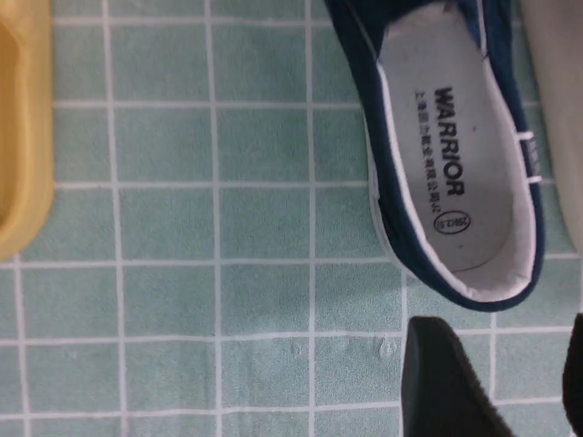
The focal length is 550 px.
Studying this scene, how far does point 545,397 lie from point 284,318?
0.483 ft

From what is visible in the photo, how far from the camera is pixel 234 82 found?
0.865 feet

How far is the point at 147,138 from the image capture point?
0.26 metres

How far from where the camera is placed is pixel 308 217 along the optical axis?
272 mm

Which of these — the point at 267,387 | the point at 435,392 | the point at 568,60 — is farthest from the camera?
the point at 267,387

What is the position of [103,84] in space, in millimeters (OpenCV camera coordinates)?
(-88, -63, 260)

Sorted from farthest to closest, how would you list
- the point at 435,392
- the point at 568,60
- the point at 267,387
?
the point at 267,387 → the point at 568,60 → the point at 435,392

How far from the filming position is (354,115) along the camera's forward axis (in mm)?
269

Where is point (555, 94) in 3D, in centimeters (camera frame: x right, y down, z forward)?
(12.5, -5.9, 26.1)

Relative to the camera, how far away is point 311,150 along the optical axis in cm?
26.9

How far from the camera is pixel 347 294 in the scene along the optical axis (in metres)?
0.28

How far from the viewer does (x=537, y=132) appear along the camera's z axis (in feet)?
0.91

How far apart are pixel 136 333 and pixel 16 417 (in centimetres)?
7.3

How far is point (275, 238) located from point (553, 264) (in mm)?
145

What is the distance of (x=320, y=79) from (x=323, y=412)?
16.9 cm

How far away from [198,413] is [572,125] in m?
0.23

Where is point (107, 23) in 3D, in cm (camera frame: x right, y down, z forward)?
(-8.5, -9.0, 25.8)

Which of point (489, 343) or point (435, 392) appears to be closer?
point (435, 392)

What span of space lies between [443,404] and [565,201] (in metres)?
0.22

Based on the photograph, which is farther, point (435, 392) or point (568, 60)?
point (568, 60)

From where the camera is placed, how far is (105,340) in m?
0.27

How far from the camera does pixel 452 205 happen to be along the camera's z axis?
0.816ft

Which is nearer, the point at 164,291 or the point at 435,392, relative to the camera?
the point at 435,392
